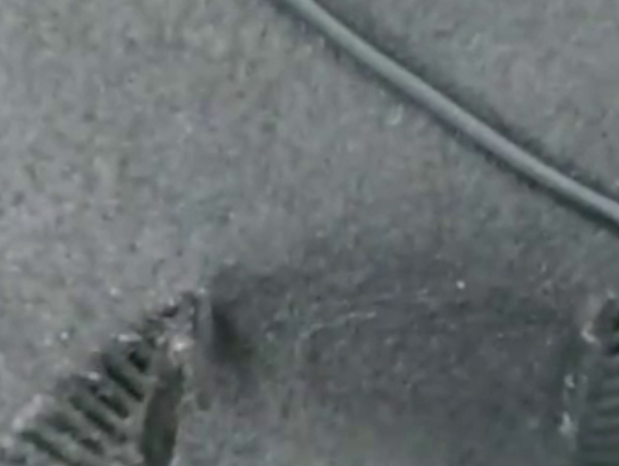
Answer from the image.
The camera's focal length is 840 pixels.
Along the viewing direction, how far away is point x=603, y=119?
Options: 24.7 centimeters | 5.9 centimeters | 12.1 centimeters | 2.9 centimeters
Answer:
12.1 centimeters
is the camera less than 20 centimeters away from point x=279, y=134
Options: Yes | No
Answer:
Yes
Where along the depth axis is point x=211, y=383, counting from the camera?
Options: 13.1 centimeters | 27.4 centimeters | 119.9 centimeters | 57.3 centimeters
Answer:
13.1 centimeters
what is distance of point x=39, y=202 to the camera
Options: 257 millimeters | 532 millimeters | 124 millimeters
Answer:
124 millimeters
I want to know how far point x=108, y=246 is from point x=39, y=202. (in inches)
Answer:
0.5 inches
